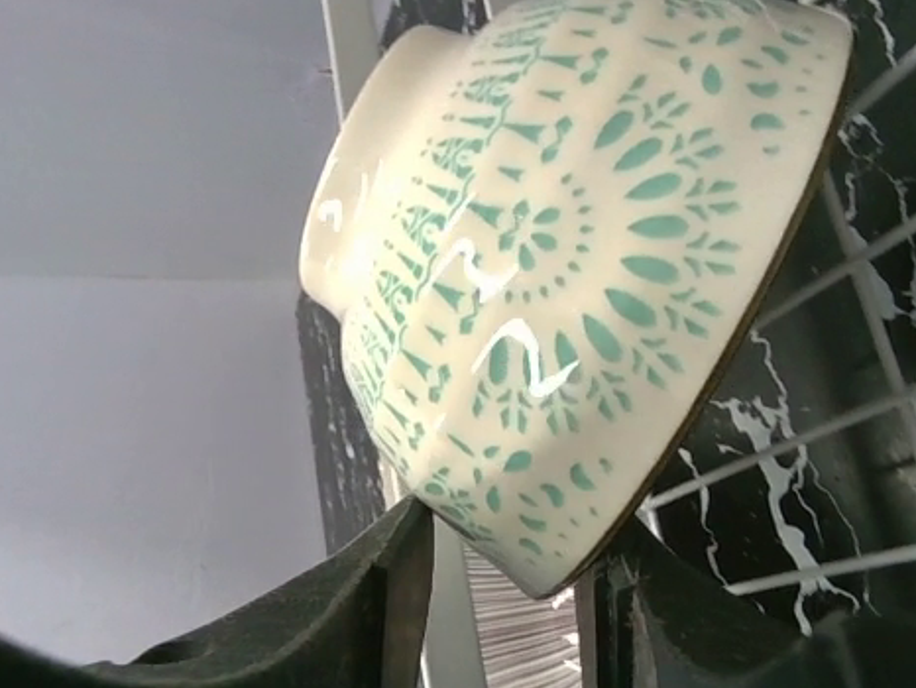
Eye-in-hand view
Q: What is the lateral distance, with direction, from the gripper tips to the small pale ceramic bowl at [561, 195]?
A: 10 millimetres right
